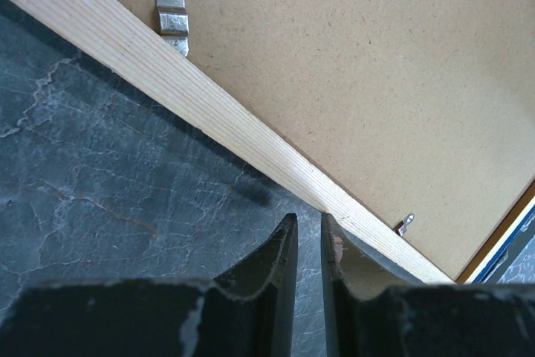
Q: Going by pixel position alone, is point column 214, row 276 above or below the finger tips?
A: below
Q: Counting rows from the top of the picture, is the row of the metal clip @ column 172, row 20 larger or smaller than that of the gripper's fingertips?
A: smaller
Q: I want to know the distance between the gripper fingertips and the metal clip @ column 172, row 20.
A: 3.7 inches
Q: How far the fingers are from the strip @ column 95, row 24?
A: 4.1 inches
